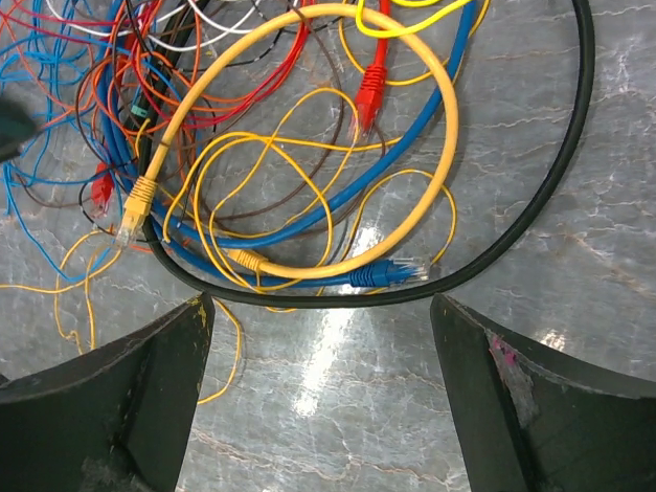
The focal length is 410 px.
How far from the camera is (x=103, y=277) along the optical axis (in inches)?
11.99

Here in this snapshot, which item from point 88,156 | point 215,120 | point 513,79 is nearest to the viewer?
point 513,79

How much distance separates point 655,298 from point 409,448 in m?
0.137

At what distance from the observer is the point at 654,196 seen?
0.183 meters

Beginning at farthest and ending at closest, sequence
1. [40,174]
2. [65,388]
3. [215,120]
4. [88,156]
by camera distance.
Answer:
1. [40,174]
2. [88,156]
3. [215,120]
4. [65,388]

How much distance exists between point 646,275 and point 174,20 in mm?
309

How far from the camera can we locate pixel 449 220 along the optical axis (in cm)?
21.5

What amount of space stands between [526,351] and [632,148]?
5.96 inches

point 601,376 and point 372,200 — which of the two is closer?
point 601,376

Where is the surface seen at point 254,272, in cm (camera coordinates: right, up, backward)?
(-4.5, -1.7, -25.5)

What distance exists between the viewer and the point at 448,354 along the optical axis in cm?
13.2

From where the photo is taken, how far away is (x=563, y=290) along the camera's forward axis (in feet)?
0.635

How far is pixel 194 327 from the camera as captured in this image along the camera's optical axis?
5.06 inches

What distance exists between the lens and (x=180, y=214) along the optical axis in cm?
27.3

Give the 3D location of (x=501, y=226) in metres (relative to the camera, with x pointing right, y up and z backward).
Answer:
(0.088, 0.010, -0.206)

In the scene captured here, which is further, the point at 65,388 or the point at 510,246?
the point at 510,246

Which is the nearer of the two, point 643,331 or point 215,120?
point 643,331

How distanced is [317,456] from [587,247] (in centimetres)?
18.1

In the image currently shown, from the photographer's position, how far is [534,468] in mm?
78

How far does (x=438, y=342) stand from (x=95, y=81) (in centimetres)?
28.5

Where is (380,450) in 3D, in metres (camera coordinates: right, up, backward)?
(0.028, -0.111, -0.220)

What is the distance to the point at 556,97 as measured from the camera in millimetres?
200

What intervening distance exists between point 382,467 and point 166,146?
0.226 m
